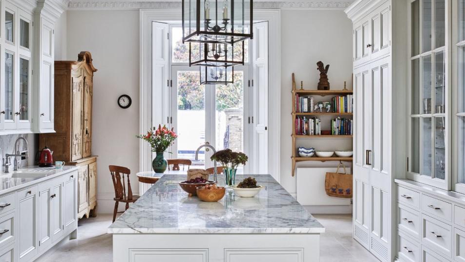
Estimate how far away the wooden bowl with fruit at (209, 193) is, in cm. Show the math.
Edge pixels: (196, 193), (225, 193)
Real size ≈ 19.4 cm
Apparent size = 225 - 196 = 29 px
Focal length ≈ 490 px
Distance from the camera = focal length × real size / apparent size = 490 × 19.4 / 29 = 327.8 cm
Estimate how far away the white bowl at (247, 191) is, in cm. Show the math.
Edge pixels: (233, 189), (261, 188)
Real size ≈ 20.6 cm
Apparent size = √((261 - 233)² + (189 - 188)²) = 28 px
Distance from the camera = focal length × real size / apparent size = 490 × 20.6 / 28 = 360.5 cm
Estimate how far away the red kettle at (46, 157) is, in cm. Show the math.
Edge pixels: (45, 146), (45, 167)
Real size ≈ 23.6 cm
Apparent size = 167 - 146 = 21 px
Distance from the camera = focal length × real size / apparent size = 490 × 23.6 / 21 = 550.7 cm
